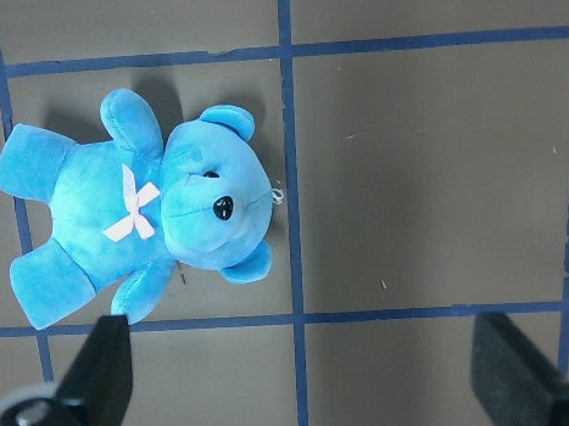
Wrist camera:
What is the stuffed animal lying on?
the tiled floor
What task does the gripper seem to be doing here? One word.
grasping
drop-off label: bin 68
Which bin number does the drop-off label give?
bin 68
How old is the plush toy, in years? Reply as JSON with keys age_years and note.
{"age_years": null, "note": "can't tell from the photo"}
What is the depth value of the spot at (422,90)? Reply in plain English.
18.1 in from the camera.
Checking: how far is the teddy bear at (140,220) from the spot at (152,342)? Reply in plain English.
Best guess: 5.6 in.
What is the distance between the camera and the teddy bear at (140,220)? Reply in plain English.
The depth is 16.2 in.
